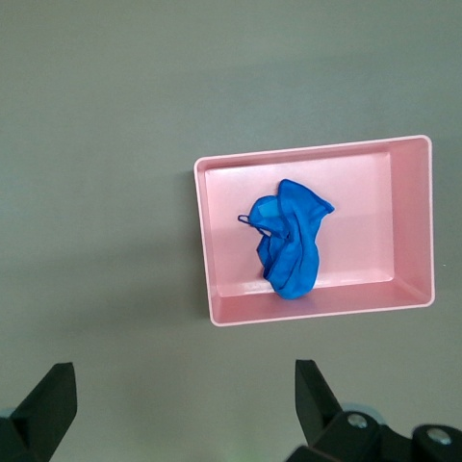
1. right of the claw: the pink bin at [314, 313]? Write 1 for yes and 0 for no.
1
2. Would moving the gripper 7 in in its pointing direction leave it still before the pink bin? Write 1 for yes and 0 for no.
1
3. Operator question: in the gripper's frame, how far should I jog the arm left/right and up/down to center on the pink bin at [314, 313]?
right: 6.6 in / down: 4.1 in
